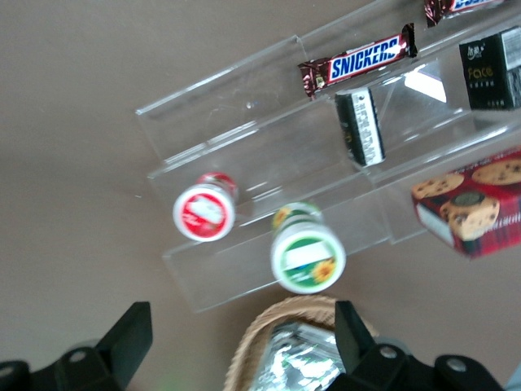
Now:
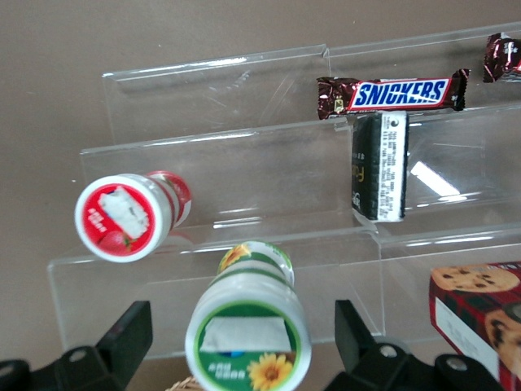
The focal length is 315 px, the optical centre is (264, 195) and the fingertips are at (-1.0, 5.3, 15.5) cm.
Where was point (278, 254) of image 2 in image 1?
[308, 206]
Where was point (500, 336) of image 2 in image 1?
[447, 217]
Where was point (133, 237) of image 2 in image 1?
[215, 223]
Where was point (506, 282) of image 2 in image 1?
[455, 183]
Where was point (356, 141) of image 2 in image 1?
[339, 113]
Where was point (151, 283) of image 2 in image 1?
[231, 248]
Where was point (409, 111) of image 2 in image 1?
[374, 72]
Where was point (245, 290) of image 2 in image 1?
[297, 233]
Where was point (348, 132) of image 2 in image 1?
[332, 105]
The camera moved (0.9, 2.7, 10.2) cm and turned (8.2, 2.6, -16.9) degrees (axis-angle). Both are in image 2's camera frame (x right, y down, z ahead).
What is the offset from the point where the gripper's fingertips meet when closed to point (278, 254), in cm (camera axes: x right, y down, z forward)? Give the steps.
In image 1: (308, 206)
Lens distortion: small
Corrected for the turn = (308, 206) rotated by (-8.2, -2.6, 16.9) degrees = (283, 261)
Parallax in y = 261 - 254 = 7 px, too small to triangulate
Depth ~ 19.8 cm
Right of the camera = (x - centre x) * depth / focal length = (278 - 264) * 19.8 / 315 = 0.9 cm
Down from the camera = (y - centre y) * depth / focal length = (254 - 195) * 19.8 / 315 = 3.7 cm
Offset = (right, down, depth) - fingertips = (0.9, 3.7, 19.8) - (-1.0, 5.3, 15.5) = (1.9, -1.6, 4.3) cm
If I closed now, would that point be between the fingertips? no
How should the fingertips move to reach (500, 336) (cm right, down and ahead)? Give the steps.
In image 1: (447, 217)
Lens distortion: small
Corrected for the turn = (447, 217) rotated by (-8.2, -2.6, 16.9) degrees = (413, 312)
Parallax in x = 413 - 500 = -87 px
Pixels from centre = 413 - 264 = 149 px
Depth = (focal length * move right - pixels from centre * move ahead) / parallax = (315 * 0.9 - 149 * 10.2) / (-87) = (283.5 - 1519.8) / (-87) = -1236.3 / (-87) = 14.2 cm
Right of the camera ~ 10.8 cm
Down from the camera ~ 6.5 cm
Offset = (right, down, depth) - fingertips = (10.8, 6.5, 14.2) - (-1.0, 5.3, 15.5) = (11.8, 1.2, -1.3) cm
If I closed now, would that point be between the fingertips? no
